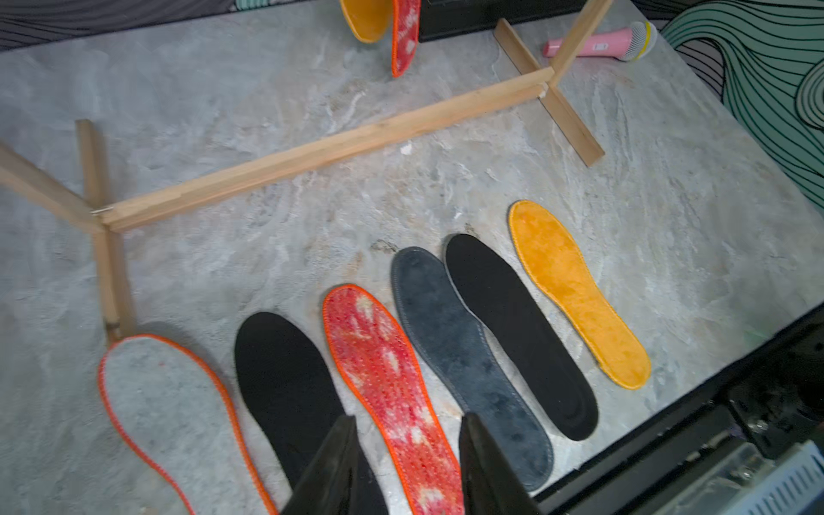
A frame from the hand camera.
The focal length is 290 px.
Operator: If the picture were mirrored horizontally, on which side of the mustard yellow insole @ (550, 256) would the red insole @ (370, 347) show up, left or right?
Robot: right
Operator: When the red insole @ (370, 347) is pulled away from the mustard yellow insole @ (550, 256), which side of the red insole @ (370, 347) goes first, right or left?
Robot: left
Operator: Rejecting the object shown higher in the frame, which of the mustard yellow insole @ (550, 256) or the red insole @ (370, 347) would be chosen?
Robot: the red insole
